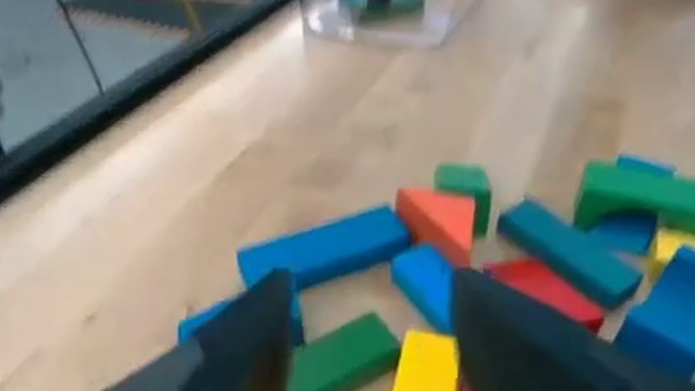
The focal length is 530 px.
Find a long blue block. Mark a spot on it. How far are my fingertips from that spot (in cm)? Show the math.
Where the fingertips would meet: pixel (368, 300), depth ≈ 11.0 cm
Long blue block: pixel (608, 278), depth ≈ 24.9 cm
Ahead = object depth − fingertip depth = 24.9 − 11.0 = 13.9 cm
Right of the fingertips ≈ 12.8 cm
Down from the fingertips ≈ 1.4 cm
Straight-line distance = √(ahead² + right² + down²) = √(13.9² + 12.8² + 1.4²) = 18.9 cm
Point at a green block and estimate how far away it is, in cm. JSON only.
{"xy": [353, 354], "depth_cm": 22.2}
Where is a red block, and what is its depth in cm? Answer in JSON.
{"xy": [526, 275], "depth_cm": 25.8}
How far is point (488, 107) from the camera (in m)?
0.399
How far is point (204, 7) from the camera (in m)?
2.818
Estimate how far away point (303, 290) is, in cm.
27.1
